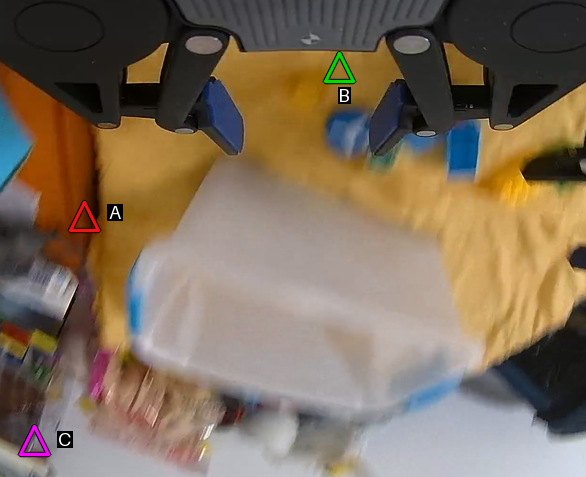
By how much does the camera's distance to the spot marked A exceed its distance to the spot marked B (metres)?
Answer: Roughly 0.132 m
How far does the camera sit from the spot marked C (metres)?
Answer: Roughly 0.289 m
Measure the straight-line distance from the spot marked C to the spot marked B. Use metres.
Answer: Roughly 0.504 m
